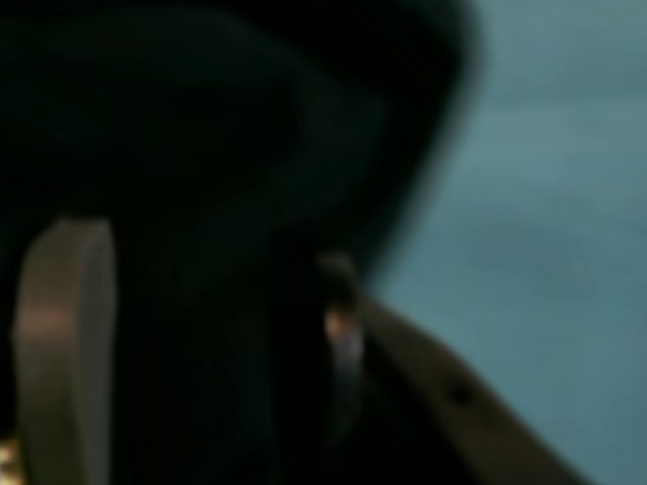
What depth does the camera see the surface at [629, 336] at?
22.7 cm
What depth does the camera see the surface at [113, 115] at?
18.0 cm
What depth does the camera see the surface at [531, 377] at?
22.2 cm
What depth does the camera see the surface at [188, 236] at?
17.8 cm
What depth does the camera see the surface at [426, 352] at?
8.8 cm
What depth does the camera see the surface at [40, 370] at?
7.9 cm
